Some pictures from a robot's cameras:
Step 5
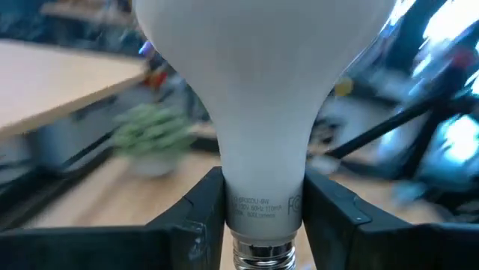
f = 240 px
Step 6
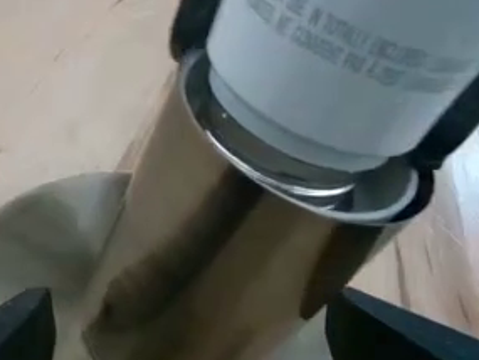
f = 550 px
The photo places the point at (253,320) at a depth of 91 mm.
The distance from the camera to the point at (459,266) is 179 mm.
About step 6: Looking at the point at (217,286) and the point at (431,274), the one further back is the point at (431,274).
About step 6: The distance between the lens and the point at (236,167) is 75 mm.
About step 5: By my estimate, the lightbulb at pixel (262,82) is 71 mm from the camera.
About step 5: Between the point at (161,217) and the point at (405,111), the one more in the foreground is the point at (161,217).
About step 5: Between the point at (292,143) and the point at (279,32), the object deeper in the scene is the point at (292,143).
